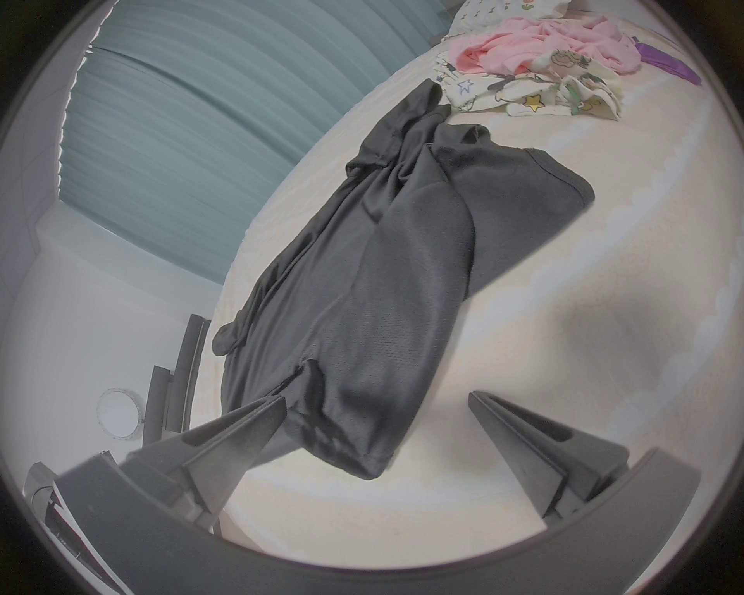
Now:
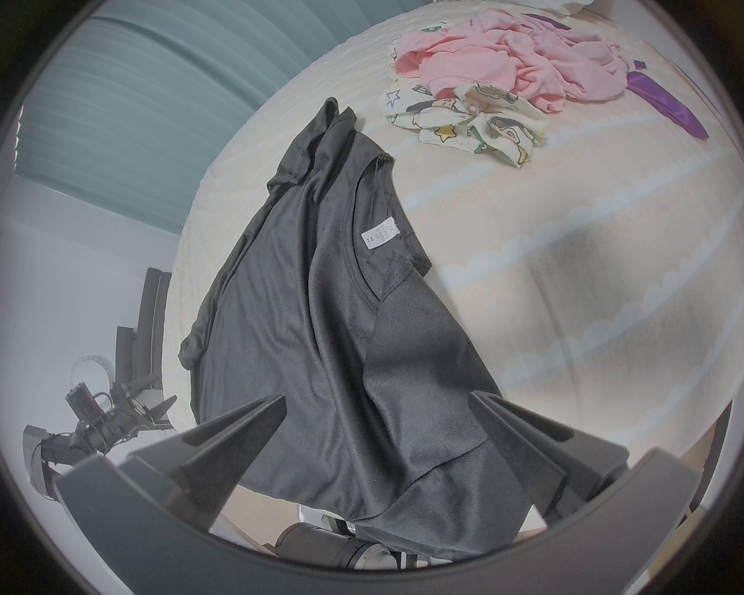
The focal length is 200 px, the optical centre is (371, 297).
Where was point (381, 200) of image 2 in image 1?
[498, 162]
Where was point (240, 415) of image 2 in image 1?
on the gripper
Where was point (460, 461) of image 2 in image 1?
out of view
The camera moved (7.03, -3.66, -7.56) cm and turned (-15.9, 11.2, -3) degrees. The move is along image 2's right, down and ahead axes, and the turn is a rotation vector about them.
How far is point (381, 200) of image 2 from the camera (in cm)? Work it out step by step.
Same point in image 1: (498, 162)
Lens distortion: too large to triangulate
Depth: about 17.9 cm
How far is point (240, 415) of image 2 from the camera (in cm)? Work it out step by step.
Same point in image 1: it moves with the camera, so can't triangulate
Depth: about 6.2 cm
